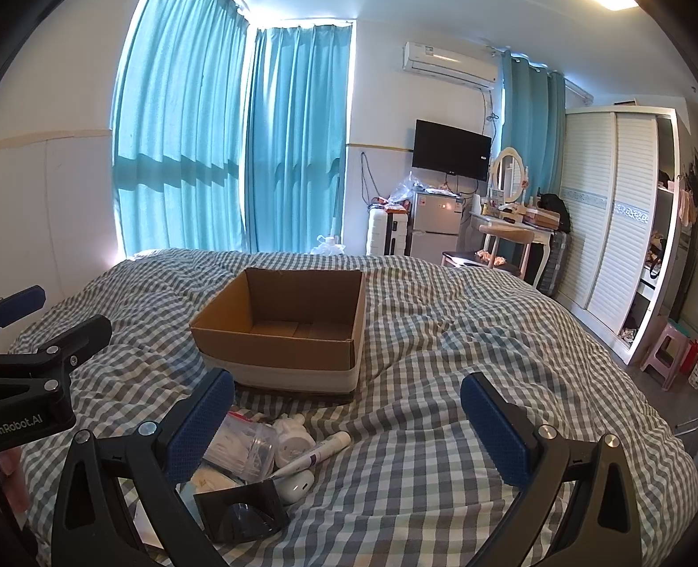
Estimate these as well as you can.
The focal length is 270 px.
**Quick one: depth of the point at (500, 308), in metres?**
I'd estimate 0.506 m.

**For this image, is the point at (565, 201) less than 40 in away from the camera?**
no

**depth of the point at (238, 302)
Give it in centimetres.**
About 44.8 cm from the camera.

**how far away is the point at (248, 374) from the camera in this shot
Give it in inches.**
Approximately 13.0 in.

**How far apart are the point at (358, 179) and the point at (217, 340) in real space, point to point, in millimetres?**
Looks like 2204 mm.

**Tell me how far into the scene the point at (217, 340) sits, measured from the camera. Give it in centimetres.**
Roughly 31.3 cm.

